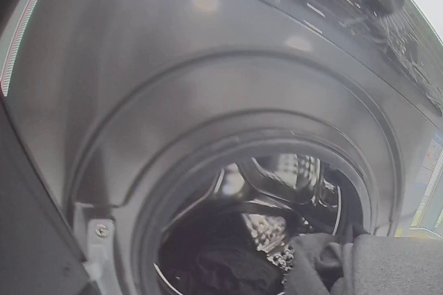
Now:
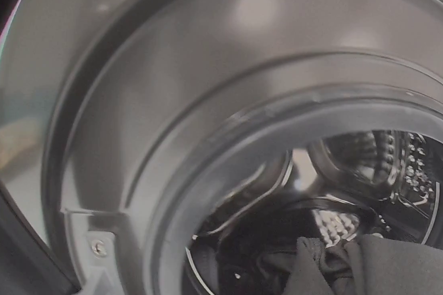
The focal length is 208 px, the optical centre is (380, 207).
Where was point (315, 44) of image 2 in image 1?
[237, 108]
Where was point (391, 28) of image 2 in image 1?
[283, 94]
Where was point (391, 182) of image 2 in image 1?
[311, 187]
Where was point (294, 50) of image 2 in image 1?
[225, 113]
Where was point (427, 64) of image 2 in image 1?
[308, 112]
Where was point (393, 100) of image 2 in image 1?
[284, 137]
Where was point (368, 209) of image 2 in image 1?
[292, 211]
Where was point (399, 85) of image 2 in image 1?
[289, 127]
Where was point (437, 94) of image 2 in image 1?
[317, 130]
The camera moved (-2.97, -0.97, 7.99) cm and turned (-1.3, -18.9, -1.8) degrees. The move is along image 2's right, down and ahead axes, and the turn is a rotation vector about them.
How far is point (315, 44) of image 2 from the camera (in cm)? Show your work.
In image 1: (237, 108)
Lens distortion: too large to triangulate
Estimated depth ≈ 7.2 cm
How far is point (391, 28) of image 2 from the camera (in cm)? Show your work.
In image 1: (283, 94)
Lens distortion: too large to triangulate
Estimated depth ≈ 8.2 cm
